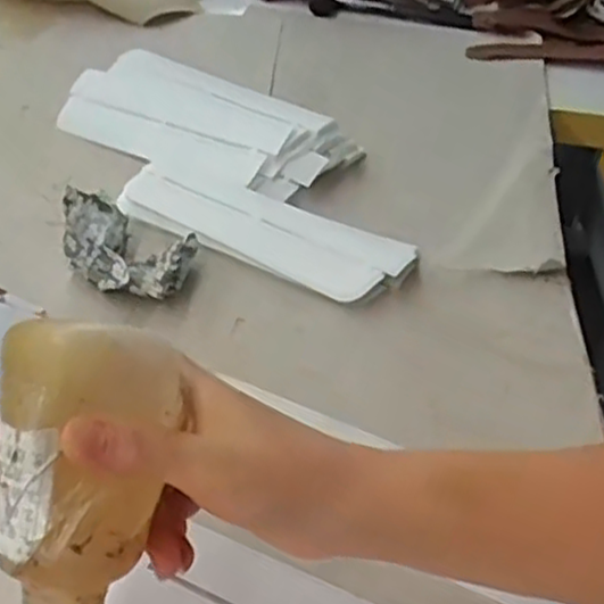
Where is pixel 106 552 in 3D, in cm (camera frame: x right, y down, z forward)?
(-6.9, 8.8, 28.3)

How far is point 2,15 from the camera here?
3.212ft

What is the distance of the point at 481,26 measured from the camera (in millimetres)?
1055

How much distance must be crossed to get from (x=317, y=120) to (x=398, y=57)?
0.317m

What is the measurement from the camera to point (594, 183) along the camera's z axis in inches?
77.41

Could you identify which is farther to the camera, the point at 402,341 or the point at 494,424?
the point at 402,341

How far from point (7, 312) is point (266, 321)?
166 millimetres

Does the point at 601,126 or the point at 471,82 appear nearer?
the point at 601,126

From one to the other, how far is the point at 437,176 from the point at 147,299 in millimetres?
396

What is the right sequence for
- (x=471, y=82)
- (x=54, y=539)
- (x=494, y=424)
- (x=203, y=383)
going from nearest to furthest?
(x=54, y=539), (x=203, y=383), (x=494, y=424), (x=471, y=82)

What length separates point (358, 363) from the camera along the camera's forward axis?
0.508 meters

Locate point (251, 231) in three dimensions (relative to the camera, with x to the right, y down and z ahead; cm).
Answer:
(-3.7, -5.2, 60.2)

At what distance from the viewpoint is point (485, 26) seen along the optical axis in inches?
41.27

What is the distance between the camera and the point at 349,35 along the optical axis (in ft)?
3.304

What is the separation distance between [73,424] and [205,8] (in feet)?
2.910

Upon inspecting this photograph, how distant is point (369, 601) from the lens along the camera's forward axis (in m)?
0.369

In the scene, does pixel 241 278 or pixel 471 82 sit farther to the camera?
pixel 471 82

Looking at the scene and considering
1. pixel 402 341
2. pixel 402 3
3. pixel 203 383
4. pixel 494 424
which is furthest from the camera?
pixel 402 3

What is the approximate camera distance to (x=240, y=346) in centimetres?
51.9

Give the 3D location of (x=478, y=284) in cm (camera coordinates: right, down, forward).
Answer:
(12.4, -1.2, 58.2)

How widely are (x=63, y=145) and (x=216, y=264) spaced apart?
9.11 inches

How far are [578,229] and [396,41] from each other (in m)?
1.221

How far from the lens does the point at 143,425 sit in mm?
288
